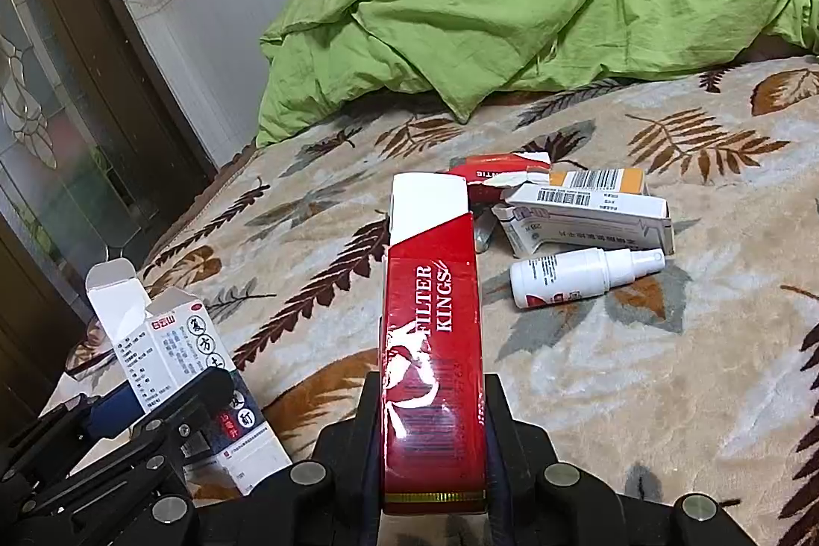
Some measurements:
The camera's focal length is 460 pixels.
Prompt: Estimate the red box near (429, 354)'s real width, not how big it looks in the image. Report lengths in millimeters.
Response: 24

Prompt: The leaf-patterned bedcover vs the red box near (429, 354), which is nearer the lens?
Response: red box

